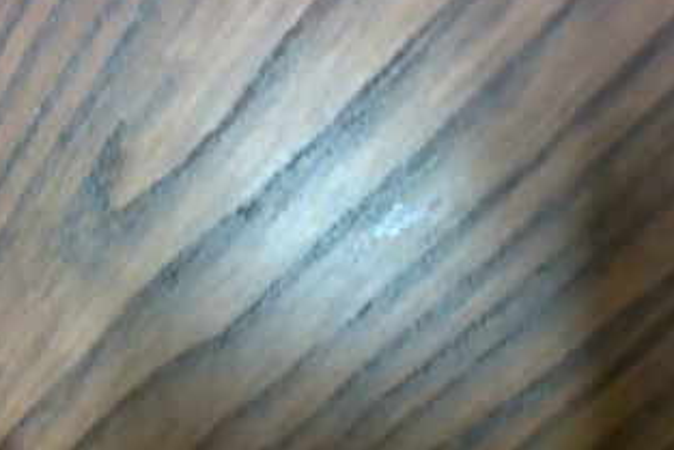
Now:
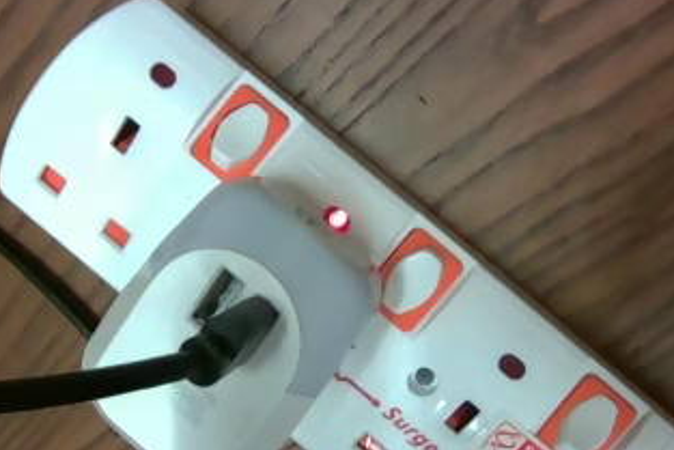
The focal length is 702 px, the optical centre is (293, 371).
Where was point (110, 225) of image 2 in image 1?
out of view
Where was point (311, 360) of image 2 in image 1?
out of view
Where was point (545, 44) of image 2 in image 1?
[133, 239]
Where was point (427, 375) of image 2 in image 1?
out of view
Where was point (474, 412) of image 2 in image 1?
out of view
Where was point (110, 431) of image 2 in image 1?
out of view
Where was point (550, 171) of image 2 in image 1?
[186, 425]
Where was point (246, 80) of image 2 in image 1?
out of view
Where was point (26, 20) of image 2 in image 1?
out of view
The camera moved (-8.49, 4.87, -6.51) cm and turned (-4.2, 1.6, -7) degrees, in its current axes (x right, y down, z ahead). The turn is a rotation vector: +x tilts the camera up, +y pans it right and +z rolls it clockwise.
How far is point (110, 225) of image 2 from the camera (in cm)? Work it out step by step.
Same point in image 1: out of view, so can't triangulate
Depth: about 18.1 cm
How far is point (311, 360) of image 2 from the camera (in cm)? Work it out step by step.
Same point in image 1: out of view, so can't triangulate
Depth: about 14.4 cm
